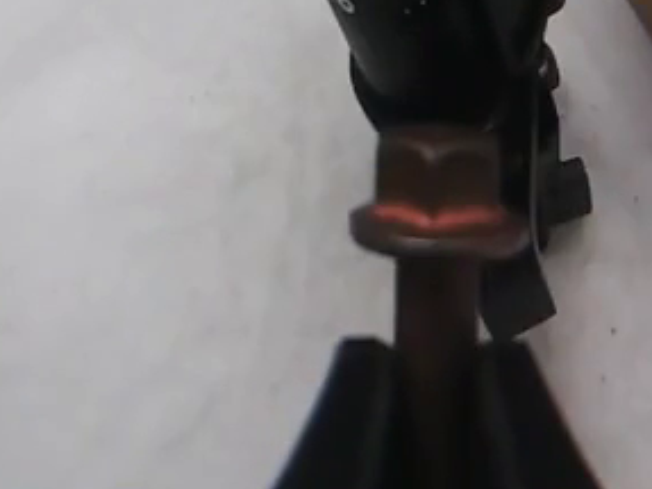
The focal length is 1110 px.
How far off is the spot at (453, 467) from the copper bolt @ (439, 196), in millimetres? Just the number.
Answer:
26
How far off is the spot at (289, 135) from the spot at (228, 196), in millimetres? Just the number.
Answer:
28
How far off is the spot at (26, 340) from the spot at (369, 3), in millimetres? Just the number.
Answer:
188
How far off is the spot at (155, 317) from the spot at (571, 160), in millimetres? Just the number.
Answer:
137
